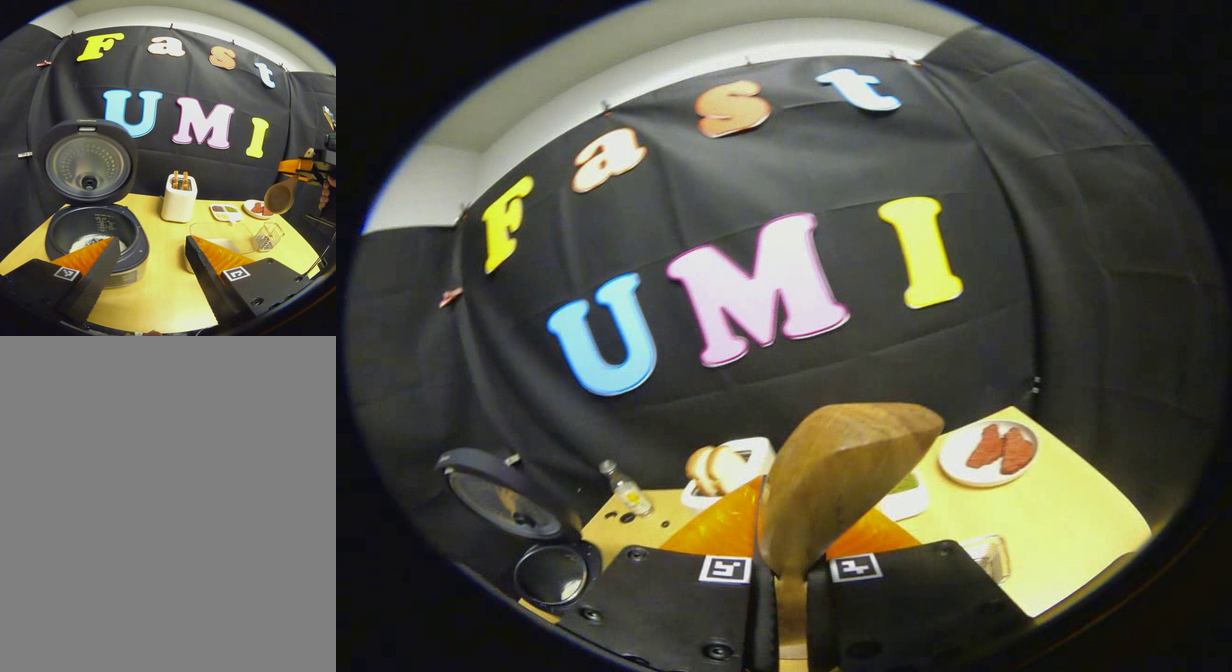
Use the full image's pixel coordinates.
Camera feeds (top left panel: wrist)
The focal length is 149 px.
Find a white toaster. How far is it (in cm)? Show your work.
Position in the image: (178, 203)
Endpoints: (164, 194), (195, 199)
Span in pixels = sqrt((195 - 164)**2 + (199 - 194)**2) = 31 px
True span ~ 11.9 cm
Depth = focal length * true span / span in pixels = 149 * 11.9 / 31 = 57.2 cm
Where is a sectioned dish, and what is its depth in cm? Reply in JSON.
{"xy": [225, 212], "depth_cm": 64.7}
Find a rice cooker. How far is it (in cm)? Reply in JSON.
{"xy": [97, 233], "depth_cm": 40.0}
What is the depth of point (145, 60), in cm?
65.4
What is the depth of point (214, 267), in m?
0.079
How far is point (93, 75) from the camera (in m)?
0.667
